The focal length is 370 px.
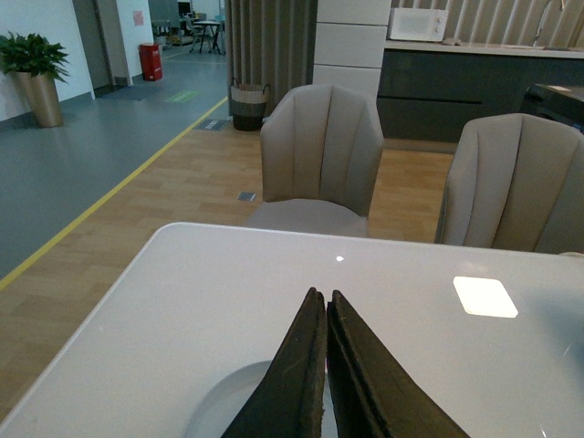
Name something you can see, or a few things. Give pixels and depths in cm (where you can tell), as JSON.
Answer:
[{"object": "microwave", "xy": [417, 24]}, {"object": "potted plant", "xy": [36, 77]}, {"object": "white table", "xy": [183, 301], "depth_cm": 60.7}]

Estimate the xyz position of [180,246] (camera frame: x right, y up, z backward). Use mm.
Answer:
(-229, -47, -750)

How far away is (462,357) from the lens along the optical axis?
20.15 inches

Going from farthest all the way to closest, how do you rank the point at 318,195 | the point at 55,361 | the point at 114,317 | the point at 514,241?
the point at 318,195 → the point at 514,241 → the point at 114,317 → the point at 55,361

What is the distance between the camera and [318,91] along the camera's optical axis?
3.964ft

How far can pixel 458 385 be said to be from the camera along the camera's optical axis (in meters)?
0.472

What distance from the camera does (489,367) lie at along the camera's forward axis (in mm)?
497

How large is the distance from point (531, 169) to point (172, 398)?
104.7cm

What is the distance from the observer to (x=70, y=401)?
17.56 inches

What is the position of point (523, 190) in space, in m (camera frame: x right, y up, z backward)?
(0.653, 0.095, -1.017)

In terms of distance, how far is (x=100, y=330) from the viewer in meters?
0.544

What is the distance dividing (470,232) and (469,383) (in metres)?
0.675

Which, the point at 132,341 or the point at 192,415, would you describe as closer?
the point at 192,415

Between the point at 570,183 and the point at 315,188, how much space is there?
77.0 cm

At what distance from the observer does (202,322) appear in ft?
1.857

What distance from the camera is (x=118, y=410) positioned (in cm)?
43.6

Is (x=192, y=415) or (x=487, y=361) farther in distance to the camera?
(x=487, y=361)

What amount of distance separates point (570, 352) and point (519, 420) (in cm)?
16.6
